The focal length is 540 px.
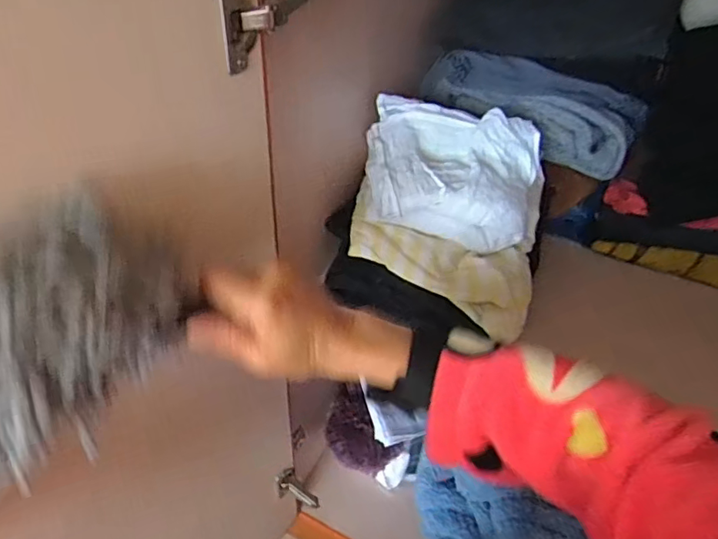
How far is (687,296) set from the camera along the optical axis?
747mm

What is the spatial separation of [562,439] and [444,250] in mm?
284

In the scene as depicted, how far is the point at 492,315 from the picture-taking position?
58.9 centimetres

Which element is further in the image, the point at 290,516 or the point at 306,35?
the point at 290,516

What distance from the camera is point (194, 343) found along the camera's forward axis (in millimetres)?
346

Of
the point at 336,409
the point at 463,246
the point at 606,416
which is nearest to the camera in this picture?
the point at 606,416

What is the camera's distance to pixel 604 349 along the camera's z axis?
0.852m

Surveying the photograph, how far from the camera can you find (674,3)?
71.5 centimetres

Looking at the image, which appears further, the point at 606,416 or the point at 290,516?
the point at 290,516

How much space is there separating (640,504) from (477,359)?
0.120 metres

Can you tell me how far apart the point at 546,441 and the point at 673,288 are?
0.484 meters

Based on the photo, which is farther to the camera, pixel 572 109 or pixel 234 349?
pixel 572 109

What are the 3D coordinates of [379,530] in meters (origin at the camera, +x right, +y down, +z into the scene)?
(0.033, 0.457, 0.946)

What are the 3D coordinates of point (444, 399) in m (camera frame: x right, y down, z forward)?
(0.057, 0.091, 0.385)

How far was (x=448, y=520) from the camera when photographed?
87.2cm

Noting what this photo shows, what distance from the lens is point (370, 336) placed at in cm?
40.3

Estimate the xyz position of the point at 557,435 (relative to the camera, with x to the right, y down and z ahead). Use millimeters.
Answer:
(125, 108, 366)

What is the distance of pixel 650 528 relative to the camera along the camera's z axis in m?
0.333

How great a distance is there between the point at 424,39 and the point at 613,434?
59.3cm

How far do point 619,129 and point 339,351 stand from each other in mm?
507

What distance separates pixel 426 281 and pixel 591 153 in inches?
11.46

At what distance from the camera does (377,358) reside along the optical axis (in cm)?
39.2

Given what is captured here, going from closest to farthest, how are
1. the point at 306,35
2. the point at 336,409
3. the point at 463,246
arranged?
1. the point at 306,35
2. the point at 463,246
3. the point at 336,409
